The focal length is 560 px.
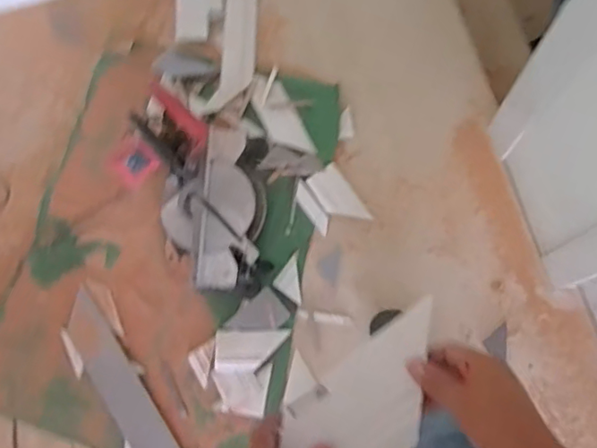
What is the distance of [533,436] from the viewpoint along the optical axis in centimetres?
46.4

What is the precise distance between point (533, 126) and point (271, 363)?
85.5cm

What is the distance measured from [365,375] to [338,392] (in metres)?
0.077

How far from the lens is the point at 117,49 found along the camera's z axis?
5.319 feet

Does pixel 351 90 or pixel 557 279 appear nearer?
pixel 557 279

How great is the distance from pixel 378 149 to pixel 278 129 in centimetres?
28.8

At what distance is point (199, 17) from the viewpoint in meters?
1.644

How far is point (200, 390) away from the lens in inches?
56.02

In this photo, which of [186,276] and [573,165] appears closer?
[573,165]

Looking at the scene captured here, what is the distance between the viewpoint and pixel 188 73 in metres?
1.606

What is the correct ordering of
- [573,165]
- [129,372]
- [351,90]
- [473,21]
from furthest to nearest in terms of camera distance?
[473,21], [351,90], [129,372], [573,165]

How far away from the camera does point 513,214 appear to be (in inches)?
59.78

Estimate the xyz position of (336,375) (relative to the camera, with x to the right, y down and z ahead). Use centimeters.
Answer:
(9.6, 37.4, 143.5)

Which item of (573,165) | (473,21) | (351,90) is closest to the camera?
(573,165)

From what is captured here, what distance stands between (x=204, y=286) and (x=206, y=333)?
12.7 centimetres

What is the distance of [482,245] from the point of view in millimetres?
1499

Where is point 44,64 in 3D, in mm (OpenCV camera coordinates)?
(-754, -475, 1630)

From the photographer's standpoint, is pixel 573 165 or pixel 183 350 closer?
pixel 573 165

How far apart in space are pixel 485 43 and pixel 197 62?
1.064 m

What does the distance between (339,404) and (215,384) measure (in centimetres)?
31.0

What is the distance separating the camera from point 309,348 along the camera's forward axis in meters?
1.441

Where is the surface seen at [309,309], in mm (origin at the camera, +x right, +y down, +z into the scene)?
(28, 216, 1463)

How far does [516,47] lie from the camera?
1939 mm
